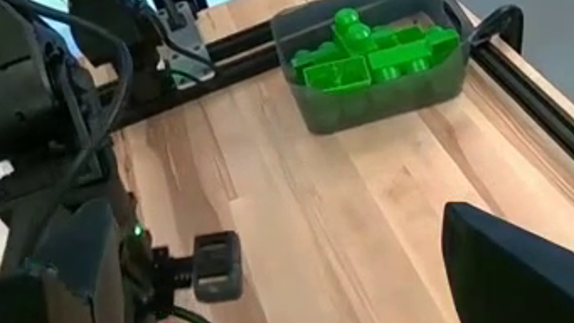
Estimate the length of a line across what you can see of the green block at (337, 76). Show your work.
Real size: about 6.2 cm
Endpoints: (308, 84), (367, 70)
Size in the image = sqrt((367 - 308)^2 + (84 - 70)^2) = 61 px
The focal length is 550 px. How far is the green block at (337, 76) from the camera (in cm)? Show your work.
Depth = focal length * real size / size in the image = 550 * 6.2 / 61 = 55.9 cm
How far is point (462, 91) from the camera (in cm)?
60.0
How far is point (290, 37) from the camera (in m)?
0.626
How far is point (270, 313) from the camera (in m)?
0.471
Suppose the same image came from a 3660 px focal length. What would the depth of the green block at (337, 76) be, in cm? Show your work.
Depth = focal length * real size / size in the image = 3660 * 6.2 / 61 = 372.0 cm
